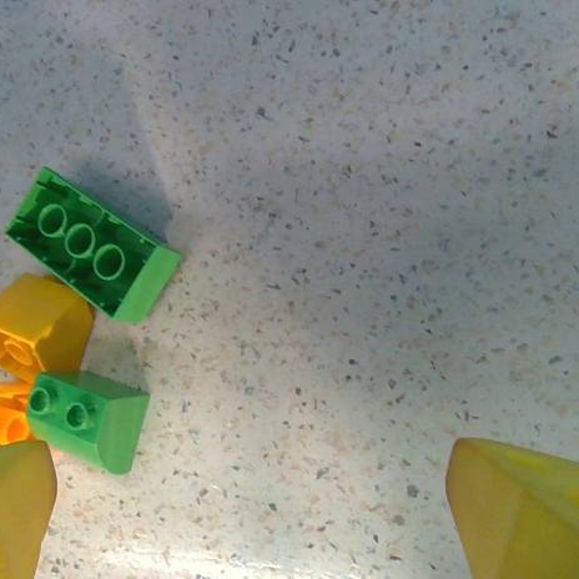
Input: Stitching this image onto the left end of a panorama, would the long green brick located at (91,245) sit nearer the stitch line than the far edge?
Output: No
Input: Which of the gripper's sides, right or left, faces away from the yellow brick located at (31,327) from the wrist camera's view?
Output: Right
